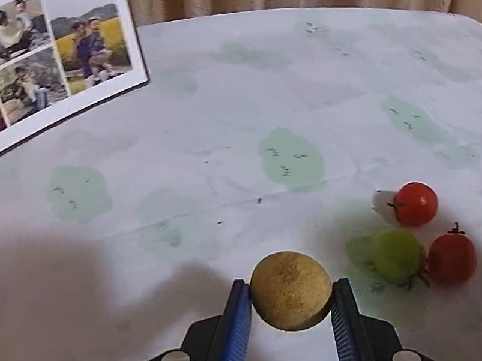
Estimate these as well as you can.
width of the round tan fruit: 26 millimeters
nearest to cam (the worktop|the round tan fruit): The round tan fruit
